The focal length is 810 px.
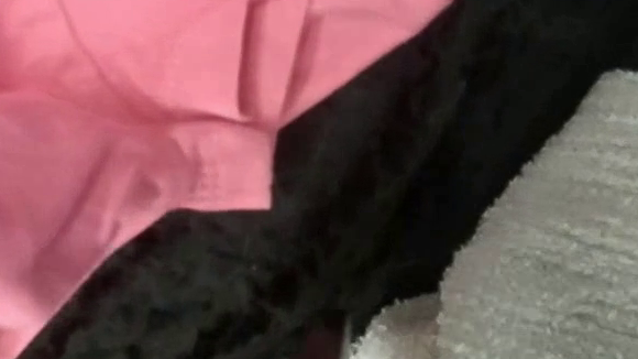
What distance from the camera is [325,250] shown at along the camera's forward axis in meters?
0.218

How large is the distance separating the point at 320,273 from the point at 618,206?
0.084 m

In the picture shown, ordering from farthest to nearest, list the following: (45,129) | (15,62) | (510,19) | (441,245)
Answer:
(441,245)
(510,19)
(15,62)
(45,129)

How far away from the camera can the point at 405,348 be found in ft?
0.616

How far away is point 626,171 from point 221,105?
0.287 feet

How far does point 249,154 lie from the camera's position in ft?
0.571

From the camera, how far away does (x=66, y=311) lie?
22.7cm

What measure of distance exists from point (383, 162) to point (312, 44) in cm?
3.9

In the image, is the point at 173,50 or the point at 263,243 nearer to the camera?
the point at 173,50

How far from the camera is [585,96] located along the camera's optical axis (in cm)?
20.0

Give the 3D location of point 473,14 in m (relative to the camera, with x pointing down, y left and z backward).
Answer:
(-0.040, -0.038, -0.195)

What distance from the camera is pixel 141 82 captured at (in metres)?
0.171

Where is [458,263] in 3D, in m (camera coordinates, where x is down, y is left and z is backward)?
(0.020, -0.033, -0.189)

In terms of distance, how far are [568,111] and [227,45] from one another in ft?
0.290

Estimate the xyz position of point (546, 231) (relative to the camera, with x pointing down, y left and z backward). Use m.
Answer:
(0.012, -0.051, -0.177)

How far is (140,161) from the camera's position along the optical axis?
160 mm

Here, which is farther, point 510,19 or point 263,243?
point 263,243

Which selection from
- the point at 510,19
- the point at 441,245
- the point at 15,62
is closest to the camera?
the point at 15,62

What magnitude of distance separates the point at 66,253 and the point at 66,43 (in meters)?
0.048

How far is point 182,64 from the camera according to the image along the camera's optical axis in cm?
17.0

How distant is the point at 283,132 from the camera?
0.208 m

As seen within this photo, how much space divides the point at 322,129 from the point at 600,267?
0.077 meters

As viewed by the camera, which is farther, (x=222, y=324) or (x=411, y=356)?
(x=222, y=324)
